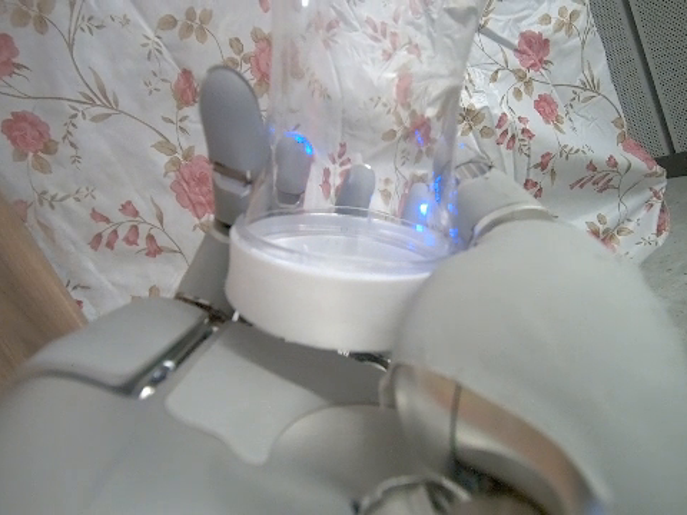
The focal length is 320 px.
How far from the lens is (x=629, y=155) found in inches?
21.49

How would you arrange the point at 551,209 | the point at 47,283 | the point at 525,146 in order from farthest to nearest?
1. the point at 551,209
2. the point at 525,146
3. the point at 47,283

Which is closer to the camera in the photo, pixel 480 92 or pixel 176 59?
pixel 176 59

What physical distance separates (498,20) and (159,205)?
0.557 metres

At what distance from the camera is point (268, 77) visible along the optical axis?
0.443 metres

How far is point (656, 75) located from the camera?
1.034m

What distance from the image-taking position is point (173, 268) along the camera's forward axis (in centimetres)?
44.5

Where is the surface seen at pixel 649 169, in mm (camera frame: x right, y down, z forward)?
(534, -141, 555)

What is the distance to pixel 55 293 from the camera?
37.8cm

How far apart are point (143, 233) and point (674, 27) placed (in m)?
1.473

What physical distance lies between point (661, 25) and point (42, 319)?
5.211 ft

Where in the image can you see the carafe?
(362,159)

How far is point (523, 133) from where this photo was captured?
496 mm

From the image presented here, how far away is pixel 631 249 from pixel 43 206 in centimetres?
92.9

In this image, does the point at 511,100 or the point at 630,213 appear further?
the point at 630,213

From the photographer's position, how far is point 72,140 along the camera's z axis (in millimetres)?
417

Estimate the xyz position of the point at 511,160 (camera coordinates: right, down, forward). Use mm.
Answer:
(265, -139, 502)

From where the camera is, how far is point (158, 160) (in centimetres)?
43.6
